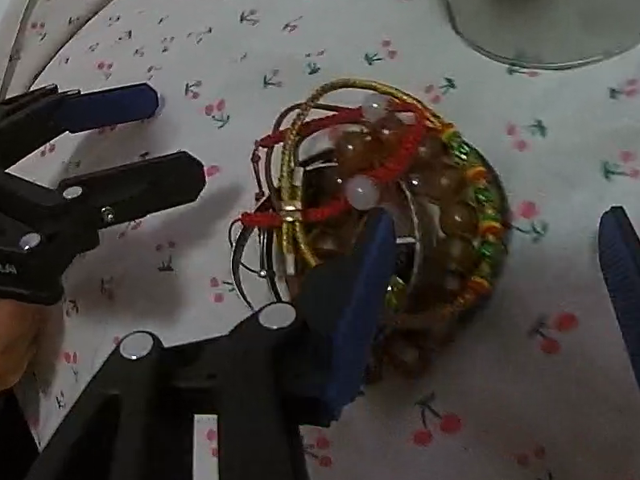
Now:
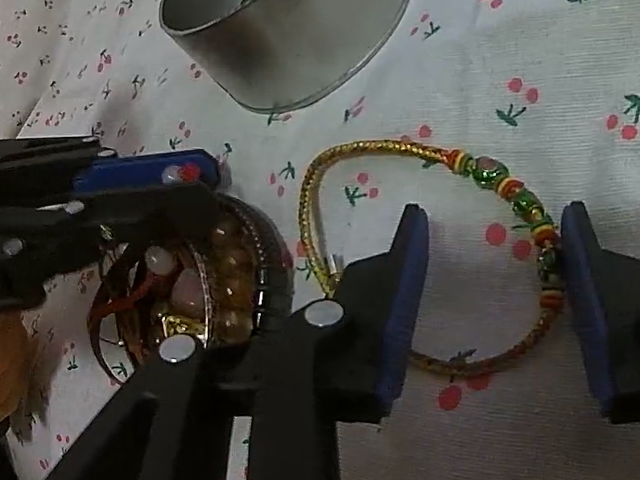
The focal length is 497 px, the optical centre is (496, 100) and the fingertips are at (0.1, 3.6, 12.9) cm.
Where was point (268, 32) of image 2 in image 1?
out of view
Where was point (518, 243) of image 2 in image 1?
out of view
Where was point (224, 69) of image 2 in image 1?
[479, 4]
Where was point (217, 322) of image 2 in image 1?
[433, 254]
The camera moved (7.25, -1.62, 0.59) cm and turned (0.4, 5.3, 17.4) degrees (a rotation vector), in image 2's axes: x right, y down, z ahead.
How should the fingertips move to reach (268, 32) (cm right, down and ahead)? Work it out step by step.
In image 1: out of view, so can't triangulate
Estimated depth ≈ 15.4 cm
Right of the camera ≈ -7.7 cm
Down from the camera ≈ -2.3 cm
Offset = (right, down, depth) − fingertips = (-7.7, -2.3, 15.4) − (0.1, 3.6, 12.9) = (-7.8, -5.9, 2.5) cm
Is that point where the fingertips would close? no
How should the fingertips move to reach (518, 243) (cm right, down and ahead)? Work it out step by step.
In image 1: out of view, so can't triangulate
Estimated depth ≈ 12.2 cm
Right of the camera = (x − centre x) × depth / focal length = (518 − 496) × 12.2 / 497 = 0.5 cm
Down from the camera = (y − centre y) × depth / focal length = (243 − 100) × 12.2 / 497 = 3.5 cm
Offset = (right, down, depth) − fingertips = (0.5, 3.5, 12.2) − (0.1, 3.6, 12.9) = (0.4, -0.1, -0.7) cm
Is that point where the fingertips would close? yes
